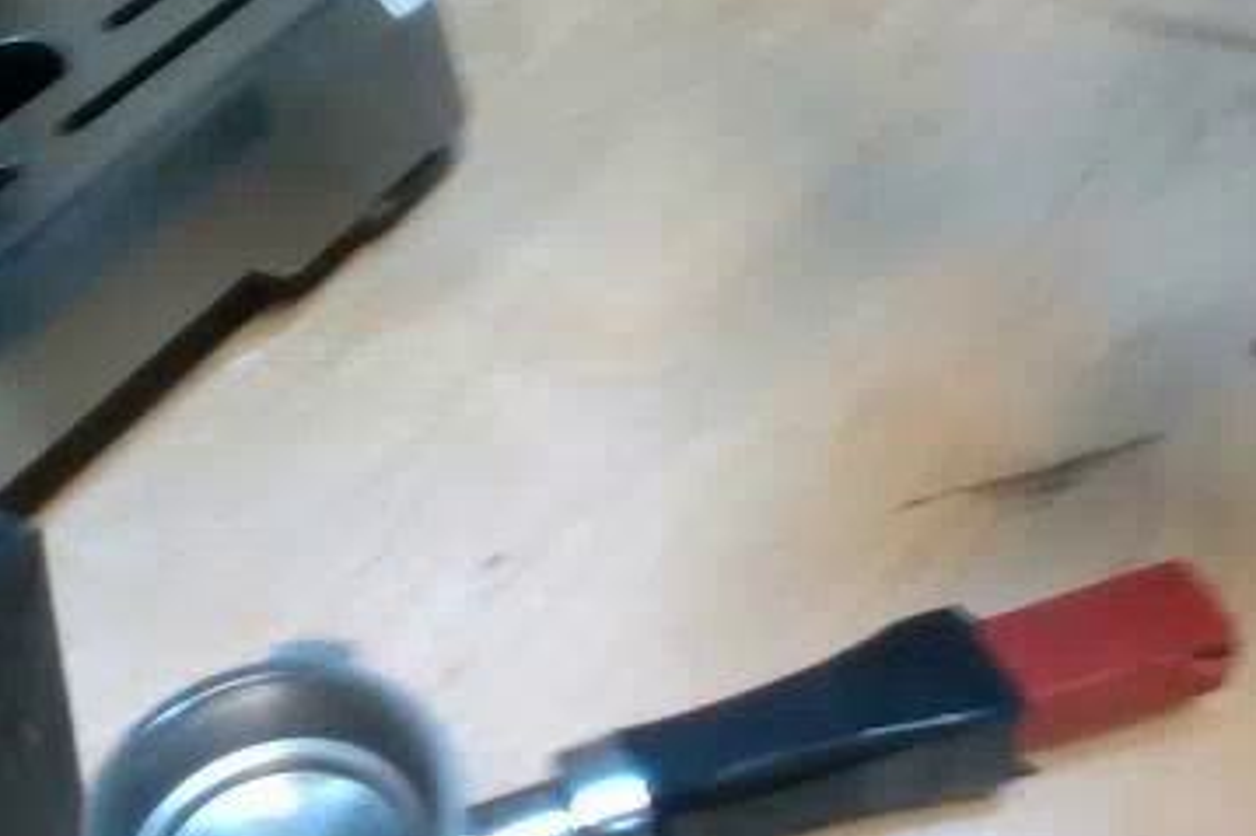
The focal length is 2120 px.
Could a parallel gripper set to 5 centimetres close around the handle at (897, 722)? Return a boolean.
True
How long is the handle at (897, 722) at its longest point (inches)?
2.6 inches
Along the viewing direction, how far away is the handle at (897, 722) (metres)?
0.363 metres
